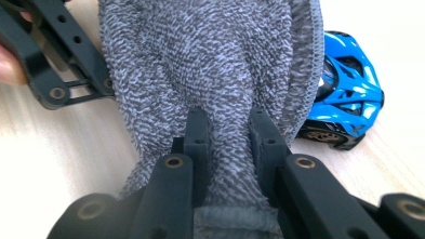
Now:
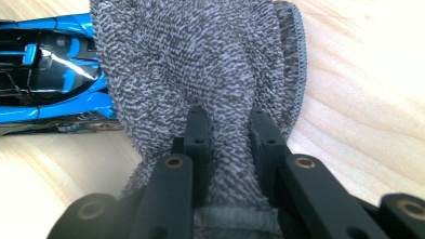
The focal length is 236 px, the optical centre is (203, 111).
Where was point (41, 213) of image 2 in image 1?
hidden
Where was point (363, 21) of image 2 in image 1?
out of view
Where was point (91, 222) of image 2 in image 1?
on the gripper
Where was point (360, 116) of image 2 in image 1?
out of view
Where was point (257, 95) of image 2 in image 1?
moved
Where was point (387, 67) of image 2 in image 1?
out of view
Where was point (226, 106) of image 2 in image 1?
moved
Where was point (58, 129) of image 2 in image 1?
hidden
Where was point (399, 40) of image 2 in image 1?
out of view
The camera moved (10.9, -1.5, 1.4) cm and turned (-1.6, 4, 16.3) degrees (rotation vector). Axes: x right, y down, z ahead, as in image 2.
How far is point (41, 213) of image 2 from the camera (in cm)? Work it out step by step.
Same point in image 1: hidden, so can't triangulate
Depth ≈ 12.2 cm
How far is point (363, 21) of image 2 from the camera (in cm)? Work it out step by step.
Same point in image 1: out of view, so can't triangulate
Depth ≈ 14.8 cm
